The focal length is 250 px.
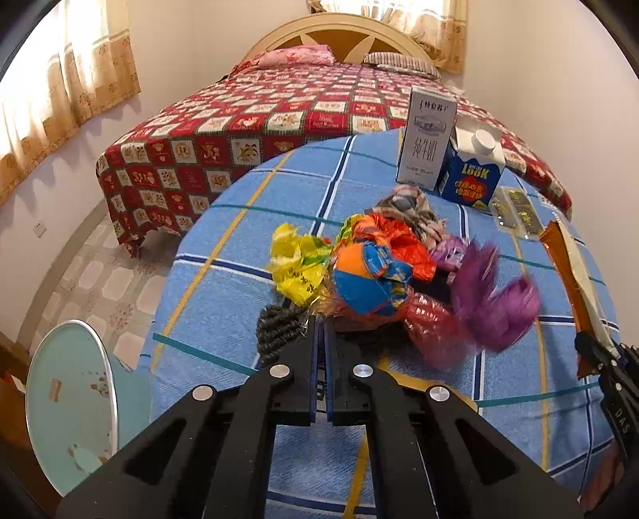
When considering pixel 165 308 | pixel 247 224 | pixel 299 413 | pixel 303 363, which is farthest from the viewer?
pixel 247 224

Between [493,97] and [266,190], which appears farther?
[493,97]

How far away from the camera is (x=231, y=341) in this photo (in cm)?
16.0

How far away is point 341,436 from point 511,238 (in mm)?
290

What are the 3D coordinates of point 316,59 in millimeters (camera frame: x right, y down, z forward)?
(-25, -1576, 1432)

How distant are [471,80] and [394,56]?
91.2 cm

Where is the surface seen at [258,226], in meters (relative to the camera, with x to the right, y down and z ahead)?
(-0.059, -0.036, 0.235)

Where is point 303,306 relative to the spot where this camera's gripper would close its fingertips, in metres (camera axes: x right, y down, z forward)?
(-0.010, -0.007, 0.023)

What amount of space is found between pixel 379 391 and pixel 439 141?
0.944ft

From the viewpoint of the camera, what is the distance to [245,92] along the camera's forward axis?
803mm

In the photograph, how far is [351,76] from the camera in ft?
3.51

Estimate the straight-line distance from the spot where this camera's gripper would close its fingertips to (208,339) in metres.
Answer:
0.09

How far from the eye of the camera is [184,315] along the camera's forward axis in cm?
17.0

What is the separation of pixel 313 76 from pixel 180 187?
954 mm

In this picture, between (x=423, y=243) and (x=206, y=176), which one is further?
(x=206, y=176)

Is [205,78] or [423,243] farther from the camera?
[205,78]

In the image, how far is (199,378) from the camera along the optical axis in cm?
13.9

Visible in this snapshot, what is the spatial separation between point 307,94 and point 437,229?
0.72 metres

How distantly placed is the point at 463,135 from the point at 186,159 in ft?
2.21

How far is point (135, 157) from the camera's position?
583 mm

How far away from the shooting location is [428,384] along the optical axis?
14.6 cm

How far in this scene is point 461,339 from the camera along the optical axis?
0.388 ft

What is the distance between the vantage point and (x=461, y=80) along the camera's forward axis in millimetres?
1619

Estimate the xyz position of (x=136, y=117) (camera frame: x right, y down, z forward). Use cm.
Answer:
(-150.8, -119.4, 133.9)

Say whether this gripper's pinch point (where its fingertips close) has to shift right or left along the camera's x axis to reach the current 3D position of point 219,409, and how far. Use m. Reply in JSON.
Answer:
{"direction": "left", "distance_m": 0.030}

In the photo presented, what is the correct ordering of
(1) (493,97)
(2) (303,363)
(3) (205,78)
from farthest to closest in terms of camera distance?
(3) (205,78) → (1) (493,97) → (2) (303,363)

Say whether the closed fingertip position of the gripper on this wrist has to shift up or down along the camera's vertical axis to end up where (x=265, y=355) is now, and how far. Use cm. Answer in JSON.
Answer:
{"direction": "down", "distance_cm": 2.1}
